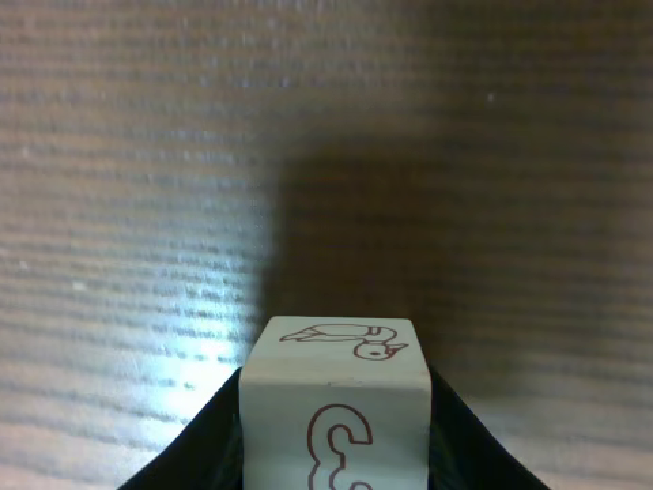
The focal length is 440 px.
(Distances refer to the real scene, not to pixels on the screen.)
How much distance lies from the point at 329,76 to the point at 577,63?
49 mm

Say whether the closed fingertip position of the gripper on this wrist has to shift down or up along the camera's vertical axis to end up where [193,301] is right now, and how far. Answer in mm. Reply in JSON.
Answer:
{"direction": "up", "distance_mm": 22}

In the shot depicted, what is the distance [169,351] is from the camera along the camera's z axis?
103 millimetres

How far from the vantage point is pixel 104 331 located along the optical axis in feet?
0.339

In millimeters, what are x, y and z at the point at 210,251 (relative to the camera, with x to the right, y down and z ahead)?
(-26, 1, 98)

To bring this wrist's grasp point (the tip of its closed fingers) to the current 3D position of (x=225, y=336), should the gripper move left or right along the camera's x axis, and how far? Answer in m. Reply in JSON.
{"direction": "left", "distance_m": 0.023}

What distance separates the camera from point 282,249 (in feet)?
0.317

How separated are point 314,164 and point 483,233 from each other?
0.038m

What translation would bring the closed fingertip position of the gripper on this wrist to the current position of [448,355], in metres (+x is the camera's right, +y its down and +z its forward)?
(0.027, -0.010, 0.003)

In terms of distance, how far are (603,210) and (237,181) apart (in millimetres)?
77

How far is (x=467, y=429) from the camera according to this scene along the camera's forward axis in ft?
0.217

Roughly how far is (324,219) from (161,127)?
0.040m

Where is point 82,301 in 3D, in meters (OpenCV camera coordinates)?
(-0.057, 0.013, 0.103)

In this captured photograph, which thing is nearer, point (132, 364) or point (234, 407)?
point (234, 407)

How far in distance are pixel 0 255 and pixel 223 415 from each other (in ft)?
0.235

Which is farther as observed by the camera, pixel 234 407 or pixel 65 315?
pixel 65 315

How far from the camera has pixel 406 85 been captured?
0.290ft

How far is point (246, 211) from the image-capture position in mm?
96

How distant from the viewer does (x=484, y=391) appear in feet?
0.323

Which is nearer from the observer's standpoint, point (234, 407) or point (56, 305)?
point (234, 407)

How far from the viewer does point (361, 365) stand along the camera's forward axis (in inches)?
2.96

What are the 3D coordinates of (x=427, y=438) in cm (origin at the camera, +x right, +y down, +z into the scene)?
(1.7, 3.2, 7.2)

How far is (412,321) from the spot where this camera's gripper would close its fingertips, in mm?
26

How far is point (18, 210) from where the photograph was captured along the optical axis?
3.93 inches

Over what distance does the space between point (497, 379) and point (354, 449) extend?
1.65 inches
